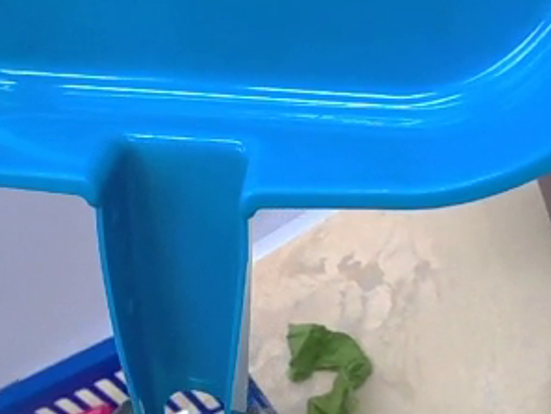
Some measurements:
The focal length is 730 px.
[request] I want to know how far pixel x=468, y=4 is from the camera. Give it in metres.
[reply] ~0.115 metres.
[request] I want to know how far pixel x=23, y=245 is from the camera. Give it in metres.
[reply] ~0.645 metres.
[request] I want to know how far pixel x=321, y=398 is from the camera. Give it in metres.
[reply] ~0.573 metres.
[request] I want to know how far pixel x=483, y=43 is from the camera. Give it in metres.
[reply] ~0.117 metres.
